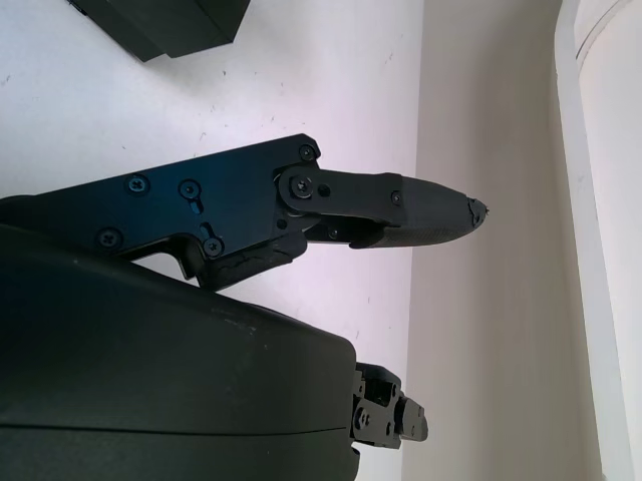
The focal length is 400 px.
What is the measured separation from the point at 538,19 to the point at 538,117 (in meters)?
0.232

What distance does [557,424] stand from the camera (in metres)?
0.554

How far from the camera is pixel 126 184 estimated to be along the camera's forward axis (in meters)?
0.070

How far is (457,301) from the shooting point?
0.636m

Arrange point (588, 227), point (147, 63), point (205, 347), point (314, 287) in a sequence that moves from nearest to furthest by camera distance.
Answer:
point (205, 347), point (147, 63), point (314, 287), point (588, 227)

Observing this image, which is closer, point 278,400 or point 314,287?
point 278,400

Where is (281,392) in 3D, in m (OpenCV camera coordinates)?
(-0.009, 0.029, 0.075)

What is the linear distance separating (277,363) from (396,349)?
1.708 ft

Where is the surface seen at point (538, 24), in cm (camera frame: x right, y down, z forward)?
(41.9, -43.6, 78.4)

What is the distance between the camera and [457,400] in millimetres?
593

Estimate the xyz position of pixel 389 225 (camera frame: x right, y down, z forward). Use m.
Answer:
(0.015, -0.004, 0.097)

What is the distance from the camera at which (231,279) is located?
8.2 cm

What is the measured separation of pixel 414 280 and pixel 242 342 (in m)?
0.607

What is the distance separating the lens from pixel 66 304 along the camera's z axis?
51 millimetres

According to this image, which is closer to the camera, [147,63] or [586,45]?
[147,63]

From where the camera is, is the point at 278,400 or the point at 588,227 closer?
the point at 278,400

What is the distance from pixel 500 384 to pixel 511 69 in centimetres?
58.8

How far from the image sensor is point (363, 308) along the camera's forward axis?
44.6 centimetres

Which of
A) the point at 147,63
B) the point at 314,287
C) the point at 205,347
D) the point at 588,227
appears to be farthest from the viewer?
the point at 588,227

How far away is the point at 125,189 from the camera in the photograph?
0.070 m

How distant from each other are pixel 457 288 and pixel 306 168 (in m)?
0.602

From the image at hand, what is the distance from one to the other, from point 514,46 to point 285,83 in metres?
0.682

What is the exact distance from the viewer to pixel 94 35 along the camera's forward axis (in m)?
0.164
